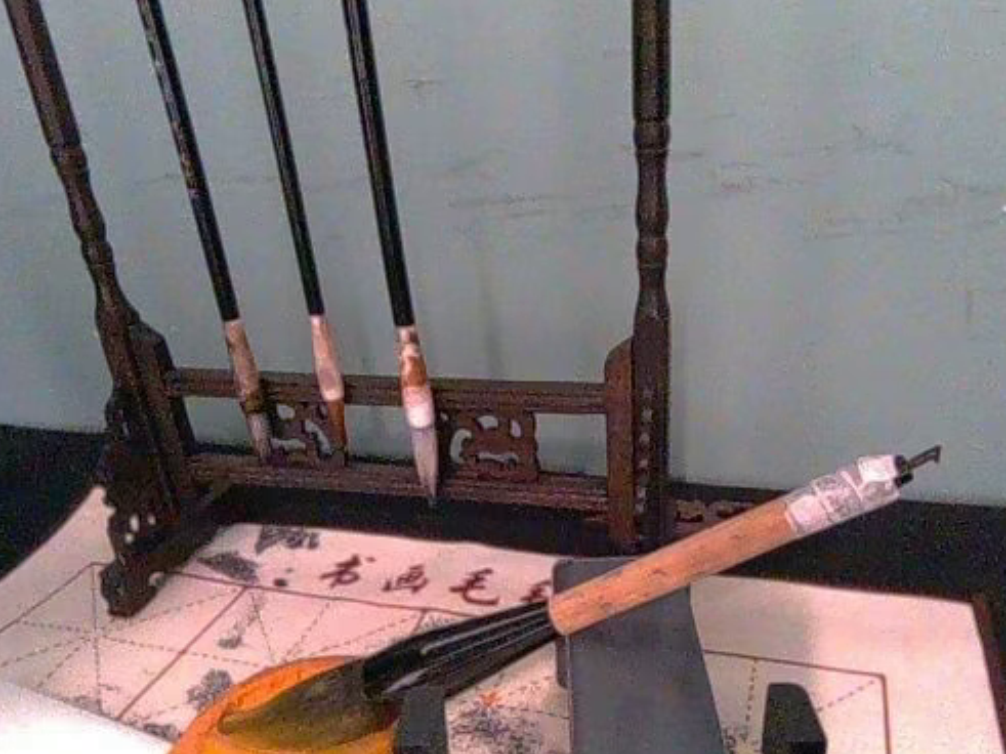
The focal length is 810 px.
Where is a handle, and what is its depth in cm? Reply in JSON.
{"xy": [863, 486], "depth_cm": 22.6}
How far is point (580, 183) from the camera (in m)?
0.413
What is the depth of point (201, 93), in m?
0.445
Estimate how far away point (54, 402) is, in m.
0.595
